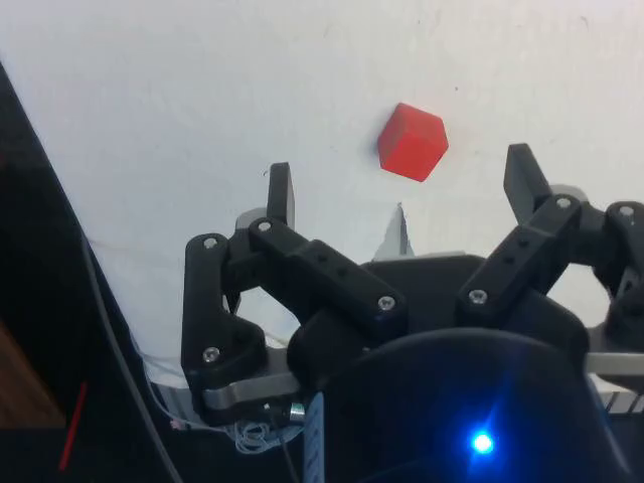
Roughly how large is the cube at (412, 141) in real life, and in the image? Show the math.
Physical span ≈ 6.5 cm
Opposite edges: (400, 174), (424, 112)
Apparent span = √((424 − 400)² + (174 − 112)²) = 66 px
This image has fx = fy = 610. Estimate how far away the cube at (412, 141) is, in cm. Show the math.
Distance = focal length × physical span ÷ apparent span = 610 × 6.5 ÷ 66 = 60.1 cm
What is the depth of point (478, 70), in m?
0.58
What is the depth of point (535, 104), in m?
0.61
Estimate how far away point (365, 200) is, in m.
0.70
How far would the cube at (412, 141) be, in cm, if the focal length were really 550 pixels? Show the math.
Distance = focal length × physical span ÷ apparent span = 550 × 6.5 ÷ 66 = 54.2 cm
